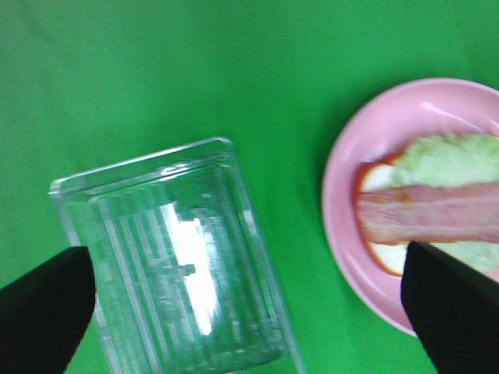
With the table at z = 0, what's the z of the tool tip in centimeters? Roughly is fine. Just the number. 21
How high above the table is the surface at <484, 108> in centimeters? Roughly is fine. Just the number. 2
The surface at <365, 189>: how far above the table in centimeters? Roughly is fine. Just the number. 2
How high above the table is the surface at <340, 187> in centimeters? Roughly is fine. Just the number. 2
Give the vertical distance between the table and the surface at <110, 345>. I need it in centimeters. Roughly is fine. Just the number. 0
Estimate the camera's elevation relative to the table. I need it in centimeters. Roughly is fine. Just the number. 33
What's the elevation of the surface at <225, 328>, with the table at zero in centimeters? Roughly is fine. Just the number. 0
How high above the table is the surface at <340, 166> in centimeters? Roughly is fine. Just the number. 2
